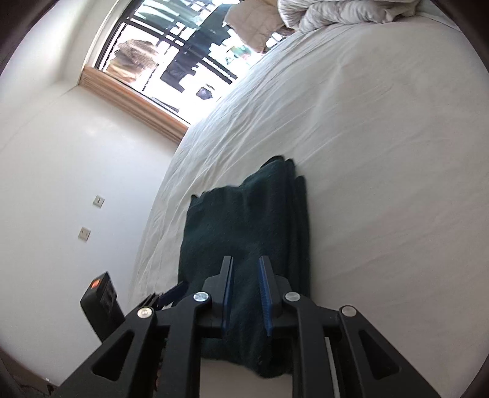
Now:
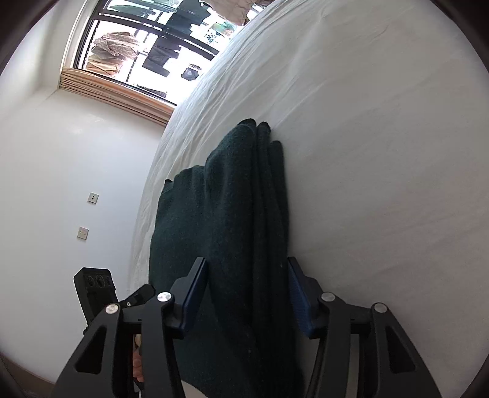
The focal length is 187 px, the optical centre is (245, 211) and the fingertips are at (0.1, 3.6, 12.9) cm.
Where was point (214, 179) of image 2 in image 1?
[256, 198]
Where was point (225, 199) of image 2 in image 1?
[269, 213]
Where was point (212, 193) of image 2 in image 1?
[254, 209]
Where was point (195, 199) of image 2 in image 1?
[233, 212]
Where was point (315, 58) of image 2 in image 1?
[335, 109]
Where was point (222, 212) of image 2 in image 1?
[267, 223]
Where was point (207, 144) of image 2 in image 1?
[234, 168]
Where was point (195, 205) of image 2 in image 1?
[233, 217]
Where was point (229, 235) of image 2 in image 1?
[273, 240]
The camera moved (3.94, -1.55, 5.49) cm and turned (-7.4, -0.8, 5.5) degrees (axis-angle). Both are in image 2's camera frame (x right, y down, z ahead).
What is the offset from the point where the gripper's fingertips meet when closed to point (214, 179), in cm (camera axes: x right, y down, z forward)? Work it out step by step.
Same point in image 1: (256, 198)
Lens distortion: small
Without the rotation = (256, 198) rotated by (7.4, 0.8, -5.5) degrees = (256, 172)
Disparity in x = 256 - 214 = 42 px
Pixels from centre = 256 - 245 = 11 px
Depth = (focal length × move right - pixels from centre × move ahead) / disparity = (187 × 3.94 - 11 × 5.49) / 42 = (736.78 - 60.39) / 42 = 676.39 / 42 = 16.1 cm
Right of the camera = (x - centre x) × depth / focal length = (214 - 245) × 16.1 / 187 = -2.7 cm
Down from the camera = (y - centre y) × depth / focal length = (179 - 211) × 16.1 / 187 = -2.8 cm
Offset = (right, down, depth) - fingertips = (-2.7, -2.8, 16.1) - (0.1, 3.6, 12.9) = (-2.8, -6.4, 3.2) cm
Between the fingers? no
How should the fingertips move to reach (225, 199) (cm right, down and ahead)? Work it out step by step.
Same point in image 1: (269, 213)
Lens distortion: small
Without the rotation = (269, 213) rotated by (7.4, 0.8, -5.5) degrees = (271, 186)
Disparity in x = 271 - 225 = 46 px
Pixels from centre = 271 - 245 = 26 px
Depth = (focal length × move right - pixels from centre × move ahead) / disparity = (187 × 3.94 - 26 × 5.49) / 46 = (736.78 - 142.74) / 46 = 594.04 / 46 = 12.9 cm
Right of the camera = (x - centre x) × depth / focal length = (225 - 245) × 12.9 / 187 = -1.4 cm
Down from the camera = (y - centre y) × depth / focal length = (199 - 211) × 12.9 / 187 = -0.8 cm
Offset = (right, down, depth) - fingertips = (-1.4, -0.8, 12.9) - (0.1, 3.6, 12.9) = (-1.5, -4.4, 0.0) cm
Between the fingers? no
